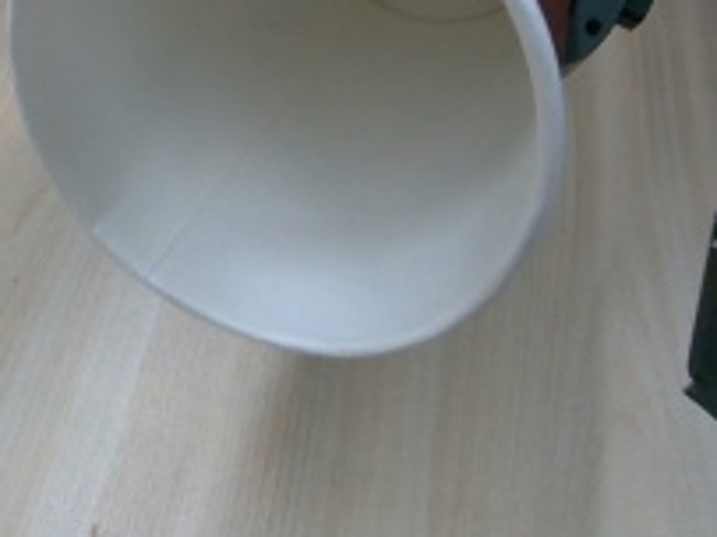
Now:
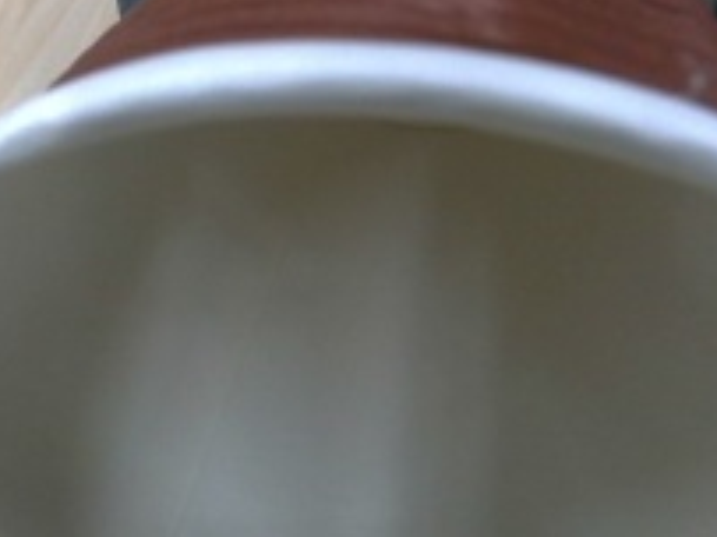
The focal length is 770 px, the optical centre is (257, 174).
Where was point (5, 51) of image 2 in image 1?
hidden
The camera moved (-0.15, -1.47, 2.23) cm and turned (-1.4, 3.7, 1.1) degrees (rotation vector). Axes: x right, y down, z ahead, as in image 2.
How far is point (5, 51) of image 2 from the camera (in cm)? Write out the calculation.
Match in image 1: hidden, so can't triangulate
Depth ≈ 26.0 cm
